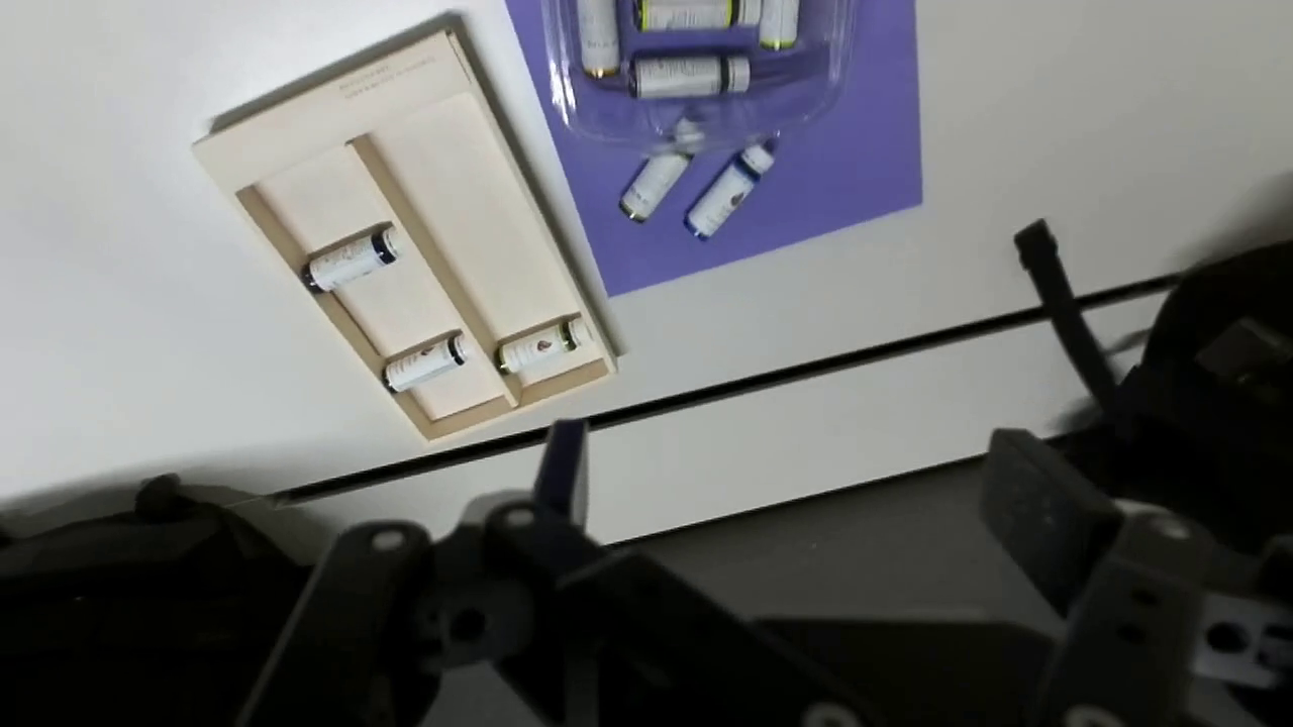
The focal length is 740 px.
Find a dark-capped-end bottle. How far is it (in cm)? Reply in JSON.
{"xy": [349, 262], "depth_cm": 52.6}
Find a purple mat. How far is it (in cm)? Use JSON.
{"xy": [859, 172], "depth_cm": 55.2}
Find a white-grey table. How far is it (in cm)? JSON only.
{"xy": [112, 264], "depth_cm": 52.5}
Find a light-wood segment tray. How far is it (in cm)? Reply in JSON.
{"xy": [294, 136], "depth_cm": 47.0}
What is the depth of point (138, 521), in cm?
64.0
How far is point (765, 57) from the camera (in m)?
0.49
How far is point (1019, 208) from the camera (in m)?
0.59
